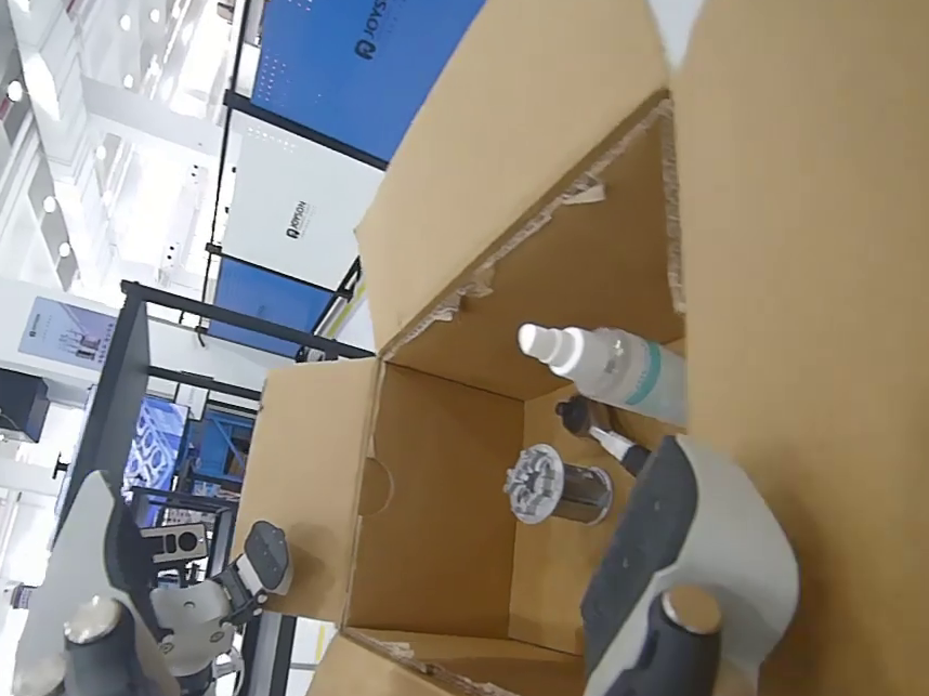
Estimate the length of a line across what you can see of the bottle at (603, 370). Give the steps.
Real size ≈ 3.8 cm
Opposite edges: (594, 399), (618, 330)
Size in the image = √((618 − 594)² + (399 − 330)²) = 73 px
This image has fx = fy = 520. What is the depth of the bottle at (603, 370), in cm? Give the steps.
Depth = focal length × real size ÷ size in the image = 520 × 3.8 ÷ 73 = 27.1 cm
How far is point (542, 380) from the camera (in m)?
0.452
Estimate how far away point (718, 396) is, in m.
0.141
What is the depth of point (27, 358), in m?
3.076
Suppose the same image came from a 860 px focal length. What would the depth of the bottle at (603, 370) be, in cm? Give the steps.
Depth = focal length × real size ÷ size in the image = 860 × 3.8 ÷ 73 = 44.8 cm
